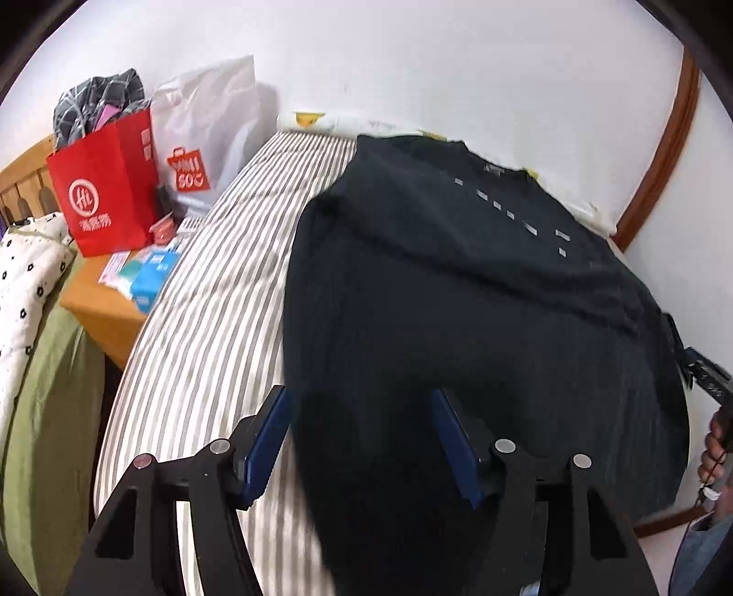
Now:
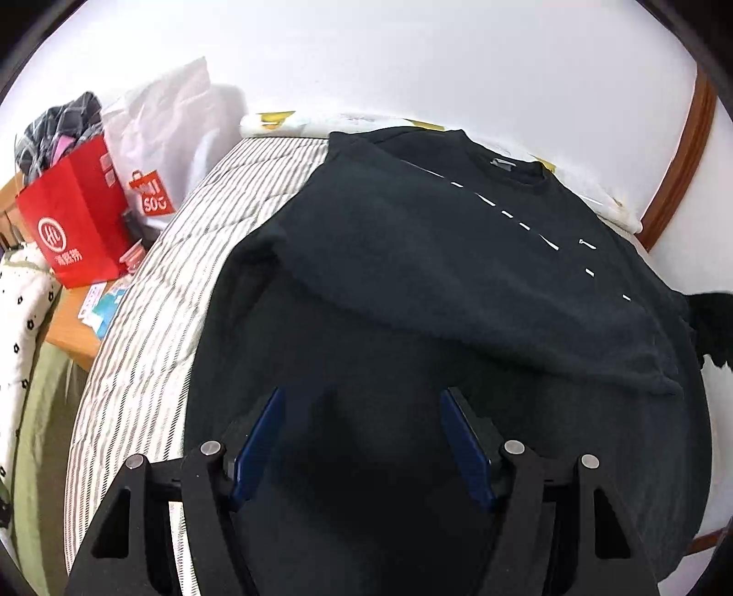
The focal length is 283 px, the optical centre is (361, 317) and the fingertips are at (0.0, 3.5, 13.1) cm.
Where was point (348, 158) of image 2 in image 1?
[378, 156]
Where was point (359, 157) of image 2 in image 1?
[386, 156]
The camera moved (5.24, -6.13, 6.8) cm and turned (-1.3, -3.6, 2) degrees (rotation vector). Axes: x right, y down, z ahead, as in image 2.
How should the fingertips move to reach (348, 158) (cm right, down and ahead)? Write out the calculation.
Same point in image 1: (378, 156)
Lens distortion: too large to triangulate
Estimated depth ≈ 28.6 cm
Right of the camera ≈ -1.4 cm
Down from the camera ≈ -18.2 cm
Offset = (right, down, depth) − fingertips = (-1.4, -18.2, 28.6) − (0.0, 3.5, 13.1) = (-1.4, -21.7, 15.5) cm
Between the fingers? no
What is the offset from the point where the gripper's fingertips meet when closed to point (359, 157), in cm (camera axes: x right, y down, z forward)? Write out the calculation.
Same point in image 1: (386, 156)
Lens distortion: too large to triangulate
Estimated depth ≈ 28.7 cm
Right of the camera ≈ -0.2 cm
Down from the camera ≈ -18.3 cm
Offset = (right, down, depth) − fingertips = (-0.2, -18.3, 28.7) − (0.0, 3.5, 13.1) = (-0.2, -21.8, 15.6) cm
Between the fingers? no
